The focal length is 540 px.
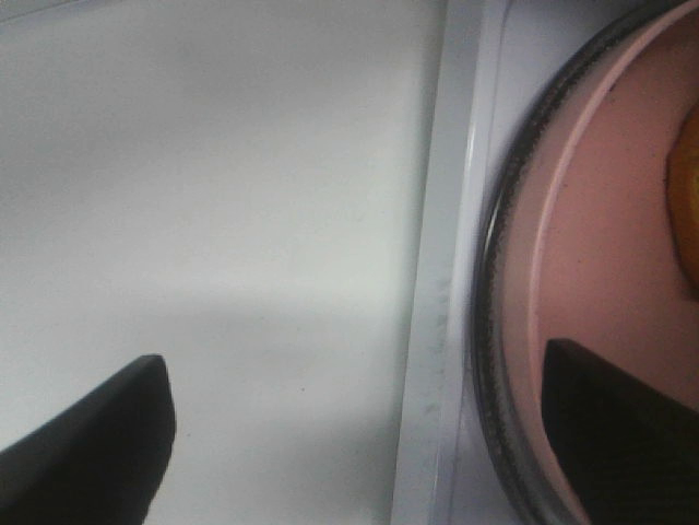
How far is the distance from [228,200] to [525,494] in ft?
0.48

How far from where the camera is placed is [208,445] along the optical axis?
0.678 feet

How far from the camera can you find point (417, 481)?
0.20m

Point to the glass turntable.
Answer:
(497, 275)

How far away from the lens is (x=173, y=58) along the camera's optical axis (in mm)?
196

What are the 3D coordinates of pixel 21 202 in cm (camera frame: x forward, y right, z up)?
(18.3, -10.9, 1.3)

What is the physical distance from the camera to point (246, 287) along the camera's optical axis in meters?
0.21

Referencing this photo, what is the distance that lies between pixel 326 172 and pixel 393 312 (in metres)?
0.07

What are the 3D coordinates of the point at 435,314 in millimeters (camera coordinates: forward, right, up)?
(195, 30, -25)

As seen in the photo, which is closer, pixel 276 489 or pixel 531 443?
pixel 531 443

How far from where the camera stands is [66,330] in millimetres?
189

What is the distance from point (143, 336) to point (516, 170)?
14.1 centimetres

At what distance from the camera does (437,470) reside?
0.19 m

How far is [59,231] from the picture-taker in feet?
0.61

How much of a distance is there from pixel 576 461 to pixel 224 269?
0.14 meters

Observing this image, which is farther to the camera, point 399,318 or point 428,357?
point 399,318

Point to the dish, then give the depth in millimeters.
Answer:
(595,219), 193 millimeters

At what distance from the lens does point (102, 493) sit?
8.9 cm
